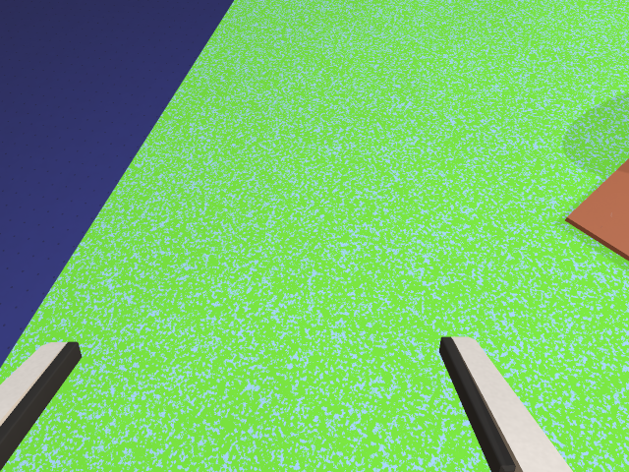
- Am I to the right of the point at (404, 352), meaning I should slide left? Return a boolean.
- False
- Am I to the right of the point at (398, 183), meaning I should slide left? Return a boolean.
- False
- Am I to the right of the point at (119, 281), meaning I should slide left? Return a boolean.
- True
